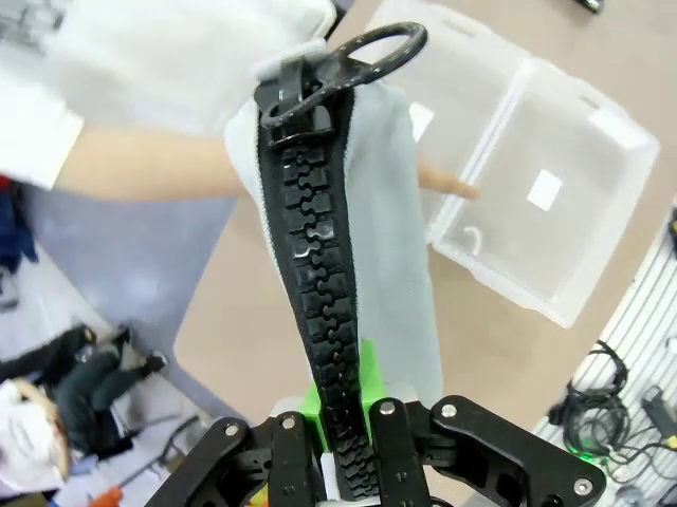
> Let me know the depth of the pouch located at [397, 265].
168mm
> How far back from the lens is pixel [532, 371]?
511mm
> Estimate the real-world distance between the pouch located at [397, 265] and the white sticker located at [545, 189].
423mm
